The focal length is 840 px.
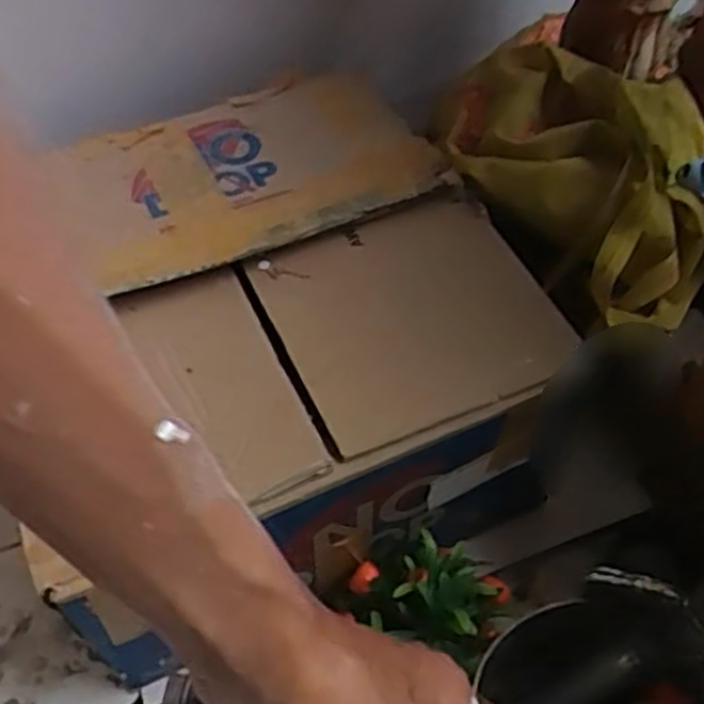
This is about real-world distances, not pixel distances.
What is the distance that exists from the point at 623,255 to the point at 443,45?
1.679 feet

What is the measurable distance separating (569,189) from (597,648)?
378 millimetres

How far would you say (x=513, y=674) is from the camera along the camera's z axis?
57.9cm

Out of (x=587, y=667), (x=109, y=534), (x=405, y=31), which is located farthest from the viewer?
(x=405, y=31)

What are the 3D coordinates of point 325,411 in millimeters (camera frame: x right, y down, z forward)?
(-18, 41, 582)

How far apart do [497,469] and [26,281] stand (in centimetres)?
48.3

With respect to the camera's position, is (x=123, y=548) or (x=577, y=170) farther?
(x=577, y=170)

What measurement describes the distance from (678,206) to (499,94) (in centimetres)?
18.4

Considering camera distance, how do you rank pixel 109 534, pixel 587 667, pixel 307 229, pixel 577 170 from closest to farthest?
1. pixel 109 534
2. pixel 587 667
3. pixel 307 229
4. pixel 577 170

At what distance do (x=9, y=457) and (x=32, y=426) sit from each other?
0.011m

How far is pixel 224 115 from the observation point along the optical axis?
0.746 metres

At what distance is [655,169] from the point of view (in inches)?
28.55

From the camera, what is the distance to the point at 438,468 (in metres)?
0.587

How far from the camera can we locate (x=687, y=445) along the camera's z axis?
664 millimetres

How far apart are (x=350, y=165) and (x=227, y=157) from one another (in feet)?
0.349

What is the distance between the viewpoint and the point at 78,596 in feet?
1.627

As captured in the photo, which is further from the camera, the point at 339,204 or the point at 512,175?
the point at 512,175

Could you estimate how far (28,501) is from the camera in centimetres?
23.7

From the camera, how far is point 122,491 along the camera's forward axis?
239mm

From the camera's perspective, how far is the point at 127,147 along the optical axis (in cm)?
71.3

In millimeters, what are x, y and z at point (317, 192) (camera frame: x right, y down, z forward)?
(-28, -129, 682)

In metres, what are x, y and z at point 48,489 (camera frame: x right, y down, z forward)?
(-0.084, 0.038, 0.232)

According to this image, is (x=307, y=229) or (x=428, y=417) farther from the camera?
(x=307, y=229)
